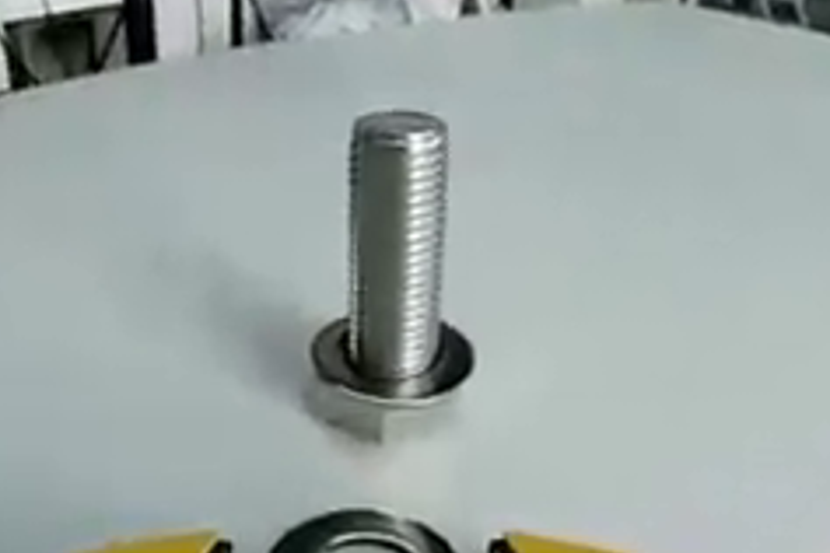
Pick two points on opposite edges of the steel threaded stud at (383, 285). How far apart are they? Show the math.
True size ≈ 5.9 cm
Endpoints: (365, 116), (399, 422)
Size in pixels = √((399 − 365)² + (422 − 116)²) = 308 px
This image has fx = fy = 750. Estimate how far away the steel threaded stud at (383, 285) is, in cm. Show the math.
Depth = focal length × true size / size in pixels = 750 × 5.9 / 308 = 14.4 cm
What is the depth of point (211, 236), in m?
0.24
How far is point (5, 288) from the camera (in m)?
0.20
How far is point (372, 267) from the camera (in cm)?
13.9
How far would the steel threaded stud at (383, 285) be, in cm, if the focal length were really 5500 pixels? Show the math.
Depth = focal length × true size / size in pixels = 5500 × 5.9 / 308 = 105.4 cm
